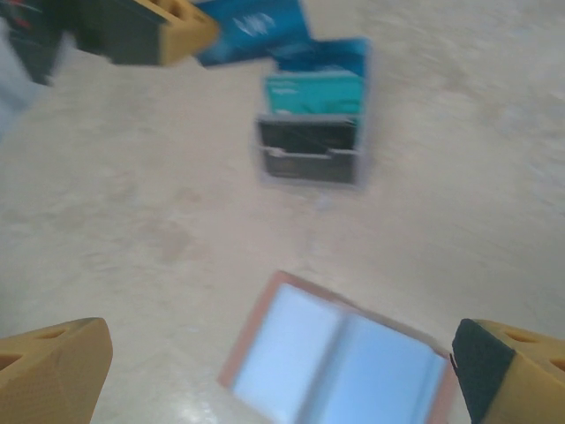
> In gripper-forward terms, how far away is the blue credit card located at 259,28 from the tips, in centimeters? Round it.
18 cm
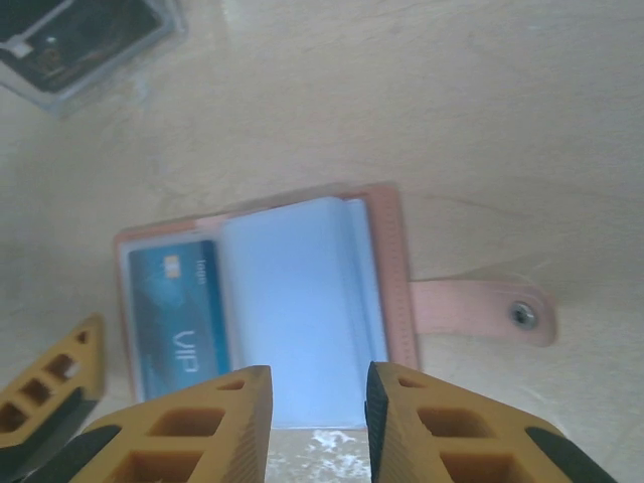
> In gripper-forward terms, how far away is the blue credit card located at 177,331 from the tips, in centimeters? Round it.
9 cm
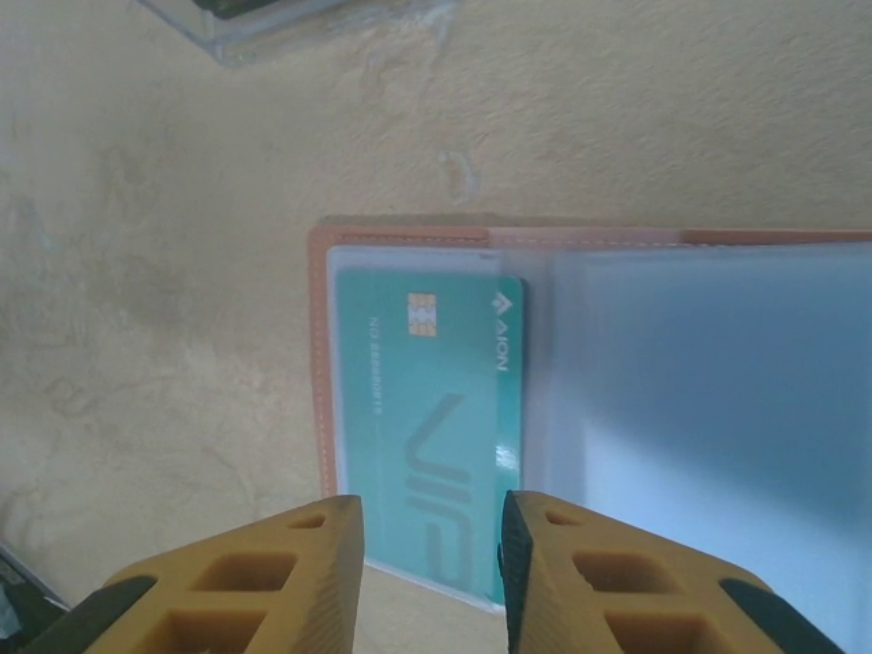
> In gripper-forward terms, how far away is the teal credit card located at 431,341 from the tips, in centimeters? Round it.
5 cm
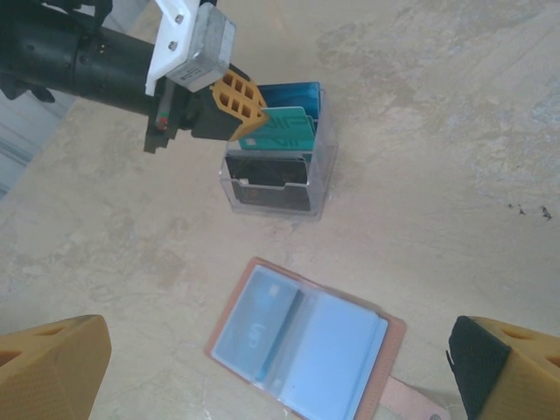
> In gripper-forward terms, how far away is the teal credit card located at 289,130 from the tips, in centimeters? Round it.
27 cm
